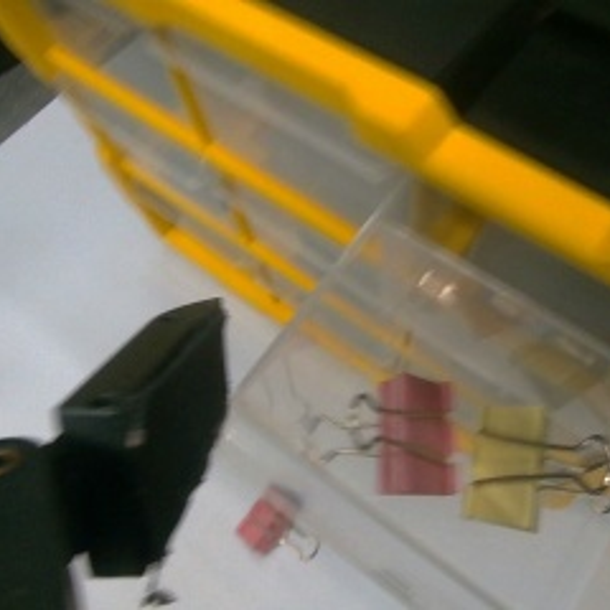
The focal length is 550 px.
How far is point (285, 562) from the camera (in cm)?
39.2
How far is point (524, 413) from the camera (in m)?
0.191
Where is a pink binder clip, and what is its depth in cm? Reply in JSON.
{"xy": [268, 529], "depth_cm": 39.1}
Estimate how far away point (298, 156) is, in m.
0.220
